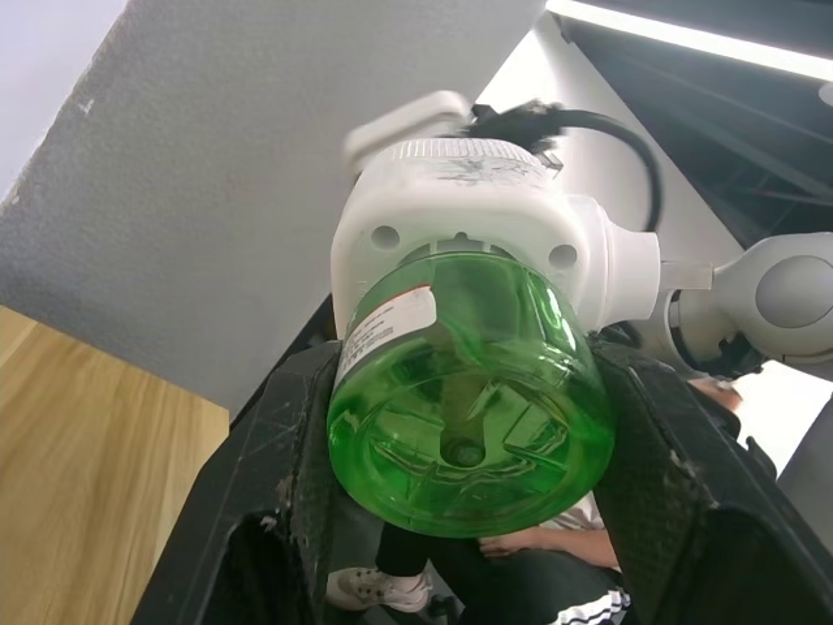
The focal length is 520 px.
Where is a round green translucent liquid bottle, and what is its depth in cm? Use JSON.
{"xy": [470, 423], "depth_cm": 7.7}
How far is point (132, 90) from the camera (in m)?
0.546
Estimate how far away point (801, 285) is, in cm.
24.7
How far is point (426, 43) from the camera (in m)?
0.680
